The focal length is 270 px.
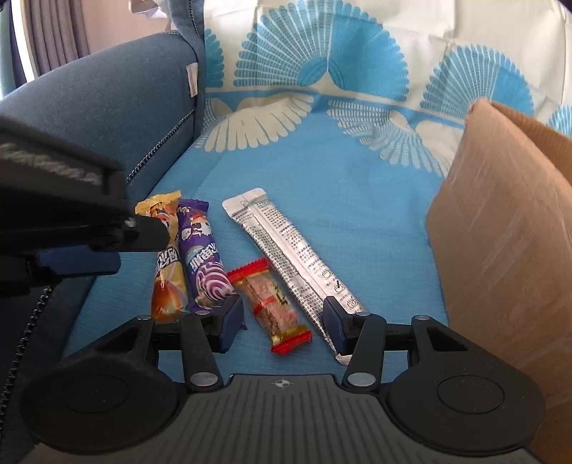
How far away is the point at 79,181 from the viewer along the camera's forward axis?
57 mm

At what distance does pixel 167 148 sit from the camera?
0.302 meters

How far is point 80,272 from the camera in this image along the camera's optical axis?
0.122 meters

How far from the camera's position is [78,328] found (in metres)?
0.160

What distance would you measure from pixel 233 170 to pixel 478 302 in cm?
25.9

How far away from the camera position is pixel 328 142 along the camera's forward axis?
0.318 m

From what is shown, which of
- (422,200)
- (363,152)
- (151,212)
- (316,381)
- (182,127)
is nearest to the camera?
(316,381)

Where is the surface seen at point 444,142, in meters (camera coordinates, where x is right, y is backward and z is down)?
(0.249, -0.339, -0.149)

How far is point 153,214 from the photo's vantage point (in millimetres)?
182

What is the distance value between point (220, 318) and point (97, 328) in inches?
5.61

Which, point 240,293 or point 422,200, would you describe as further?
point 422,200

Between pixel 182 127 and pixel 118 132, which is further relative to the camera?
pixel 182 127

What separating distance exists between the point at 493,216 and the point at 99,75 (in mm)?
343

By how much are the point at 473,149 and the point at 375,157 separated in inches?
6.36

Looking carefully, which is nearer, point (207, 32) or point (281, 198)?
point (281, 198)

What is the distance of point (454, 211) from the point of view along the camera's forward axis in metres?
0.174

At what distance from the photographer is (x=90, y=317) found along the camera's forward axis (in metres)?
0.169

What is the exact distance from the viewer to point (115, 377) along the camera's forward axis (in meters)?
0.050

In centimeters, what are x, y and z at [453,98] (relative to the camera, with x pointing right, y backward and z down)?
(28.4, -33.4, -23.6)

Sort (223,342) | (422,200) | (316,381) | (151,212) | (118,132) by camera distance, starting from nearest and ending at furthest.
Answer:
(316,381), (223,342), (151,212), (118,132), (422,200)

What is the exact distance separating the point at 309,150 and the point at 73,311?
300 mm

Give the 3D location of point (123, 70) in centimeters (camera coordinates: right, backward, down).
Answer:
(-16.9, -20.3, -18.0)

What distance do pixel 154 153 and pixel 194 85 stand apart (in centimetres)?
14.3
